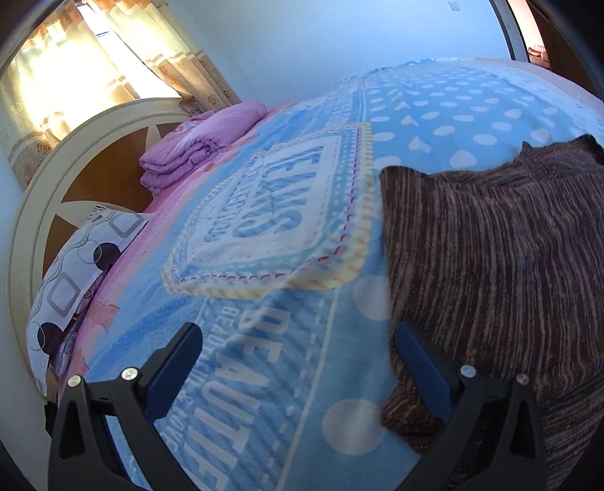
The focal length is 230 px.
**Question:** Next: depth of the spot at 225,98 minus depth of the spot at 215,398. [millimeters]
**Answer:** 1138 millimetres.

**Question:** Is the spot at 140,151 less than 400 millimetres from the camera?
**Answer:** No.

**Question:** the spot at 409,77 further from lens than the spot at 221,269
**Answer:** Yes.

